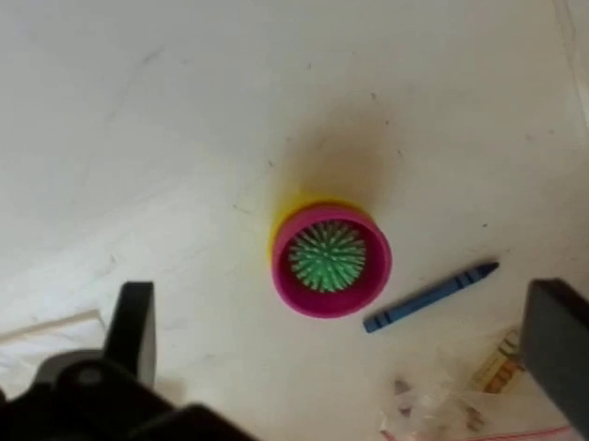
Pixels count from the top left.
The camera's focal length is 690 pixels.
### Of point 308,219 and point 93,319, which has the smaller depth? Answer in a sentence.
Point 308,219 is closest.

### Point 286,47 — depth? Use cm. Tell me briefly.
Depth: 34.9 centimetres.

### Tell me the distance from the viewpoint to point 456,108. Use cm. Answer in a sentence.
I'd estimate 37.7 centimetres.

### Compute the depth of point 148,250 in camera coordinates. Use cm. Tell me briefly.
Approximately 38.6 centimetres.

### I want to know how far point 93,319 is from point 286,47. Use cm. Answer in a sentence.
I'd say 19.0 centimetres.

